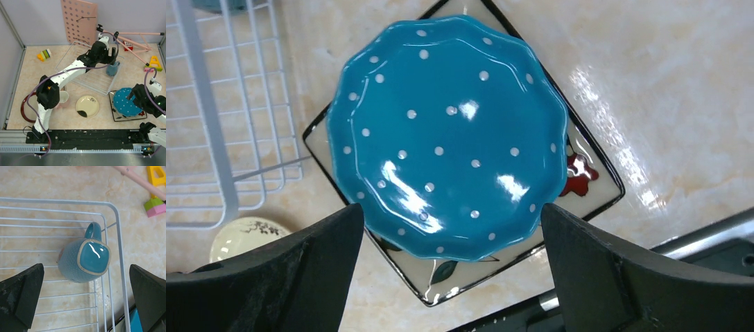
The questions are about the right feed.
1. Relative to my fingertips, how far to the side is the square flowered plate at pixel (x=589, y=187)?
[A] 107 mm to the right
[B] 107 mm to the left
A
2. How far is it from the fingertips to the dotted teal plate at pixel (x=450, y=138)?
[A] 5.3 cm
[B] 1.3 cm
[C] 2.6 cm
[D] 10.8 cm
D
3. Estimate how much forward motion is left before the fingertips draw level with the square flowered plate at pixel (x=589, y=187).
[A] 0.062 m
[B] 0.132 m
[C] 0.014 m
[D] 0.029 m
A
